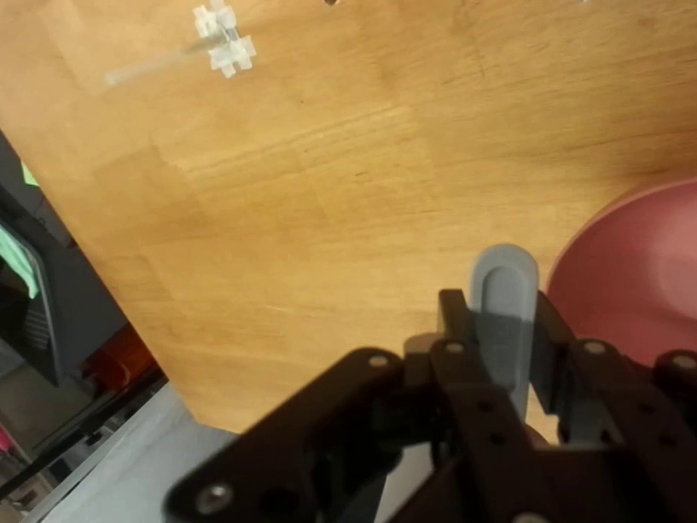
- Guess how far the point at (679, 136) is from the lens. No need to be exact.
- 24 cm
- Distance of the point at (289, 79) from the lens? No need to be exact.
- 36 cm
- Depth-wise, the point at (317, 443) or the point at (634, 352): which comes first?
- The point at (317, 443)
